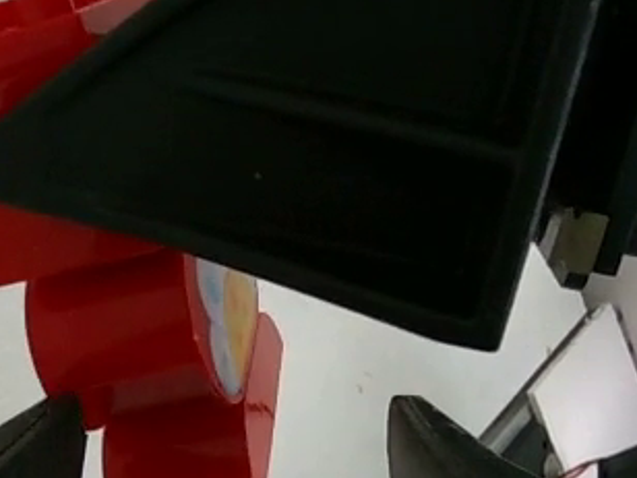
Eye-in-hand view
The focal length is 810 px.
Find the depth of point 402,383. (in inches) 17.2
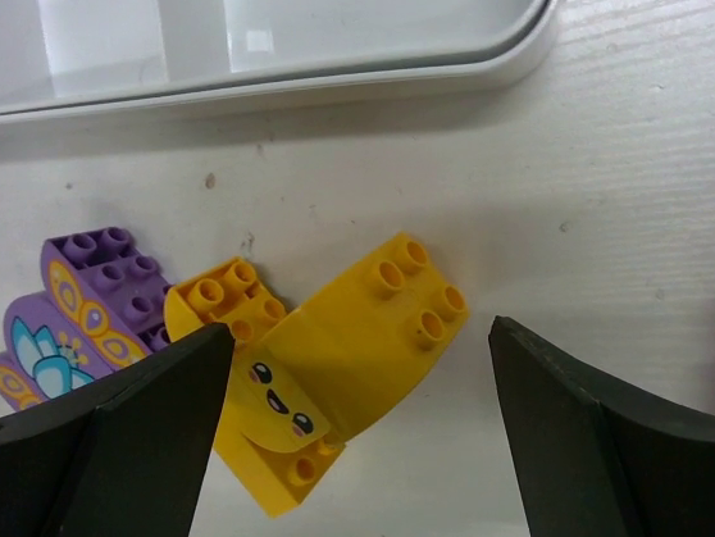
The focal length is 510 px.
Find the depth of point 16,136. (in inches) 8.5
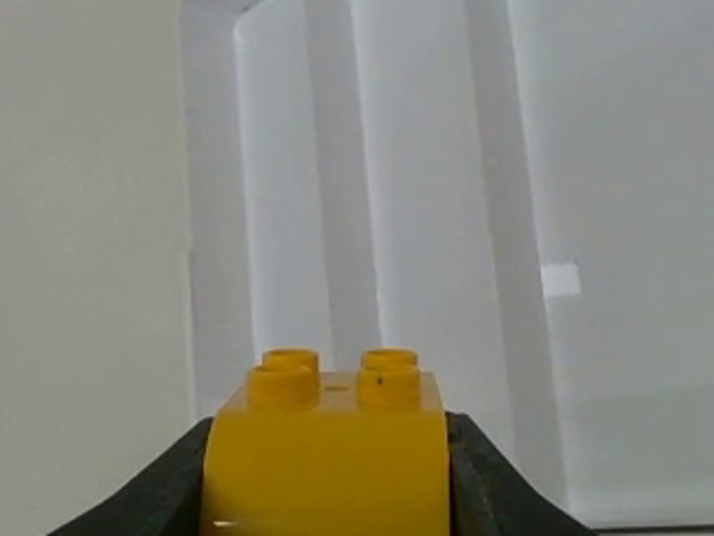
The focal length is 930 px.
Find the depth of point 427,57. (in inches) 15.4
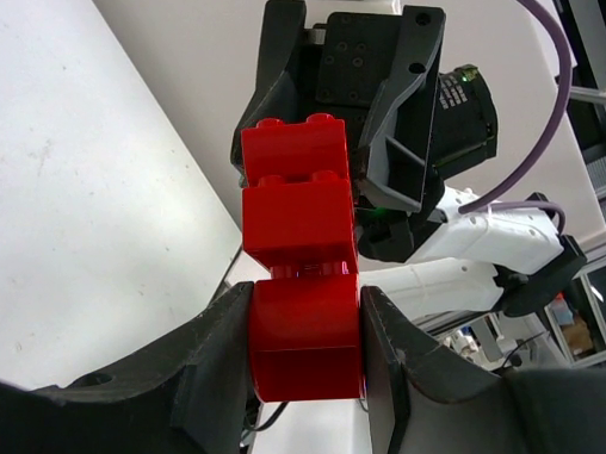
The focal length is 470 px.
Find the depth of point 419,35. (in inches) 8.8
